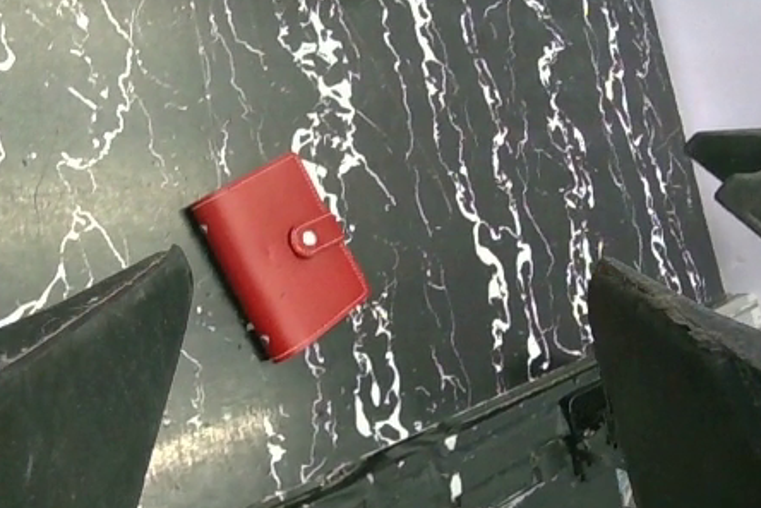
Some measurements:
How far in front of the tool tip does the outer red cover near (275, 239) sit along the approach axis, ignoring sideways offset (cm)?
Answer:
14.8 centimetres
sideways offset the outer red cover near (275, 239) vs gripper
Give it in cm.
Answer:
left by 6.9 centimetres
